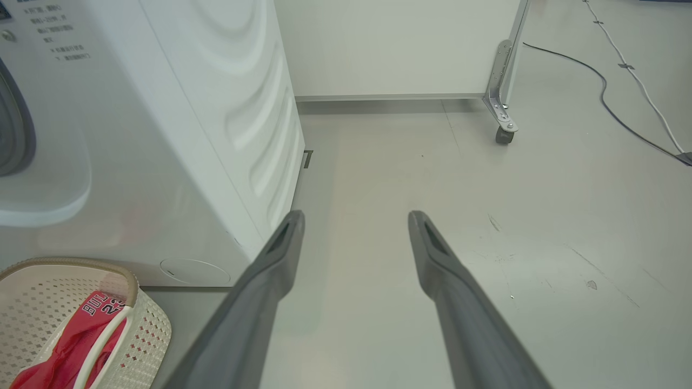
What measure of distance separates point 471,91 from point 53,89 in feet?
3.079

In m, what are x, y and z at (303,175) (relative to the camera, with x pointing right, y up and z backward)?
(-0.110, 0.104, -0.744)

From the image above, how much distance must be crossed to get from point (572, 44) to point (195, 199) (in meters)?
1.813

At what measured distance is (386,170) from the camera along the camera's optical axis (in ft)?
2.408

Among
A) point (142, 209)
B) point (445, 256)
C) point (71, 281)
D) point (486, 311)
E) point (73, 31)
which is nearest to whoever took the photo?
point (486, 311)

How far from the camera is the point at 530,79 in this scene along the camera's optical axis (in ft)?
3.394

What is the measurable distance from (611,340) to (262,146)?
27.20 inches

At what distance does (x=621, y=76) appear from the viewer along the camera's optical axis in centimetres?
100.6

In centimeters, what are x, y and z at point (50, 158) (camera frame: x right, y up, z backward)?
(-33.2, 6.1, -28.8)

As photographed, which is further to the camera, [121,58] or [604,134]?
[604,134]

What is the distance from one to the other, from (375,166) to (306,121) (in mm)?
335

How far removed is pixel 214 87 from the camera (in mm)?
320

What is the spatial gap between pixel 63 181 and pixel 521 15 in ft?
3.307

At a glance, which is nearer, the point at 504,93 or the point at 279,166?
the point at 279,166

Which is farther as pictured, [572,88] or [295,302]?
[572,88]

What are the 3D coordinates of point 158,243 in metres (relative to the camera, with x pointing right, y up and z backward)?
(-0.268, -0.047, -0.383)

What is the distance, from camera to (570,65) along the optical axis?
3.629 feet

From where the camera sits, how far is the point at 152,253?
0.406 m

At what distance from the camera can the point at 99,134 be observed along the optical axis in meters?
0.241

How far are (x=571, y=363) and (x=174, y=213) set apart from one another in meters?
0.636

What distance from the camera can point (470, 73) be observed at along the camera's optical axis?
0.787 meters

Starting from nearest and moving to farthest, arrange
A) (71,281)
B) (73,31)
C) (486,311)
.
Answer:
(486,311), (73,31), (71,281)

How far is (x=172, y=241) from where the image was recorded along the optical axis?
0.378 meters
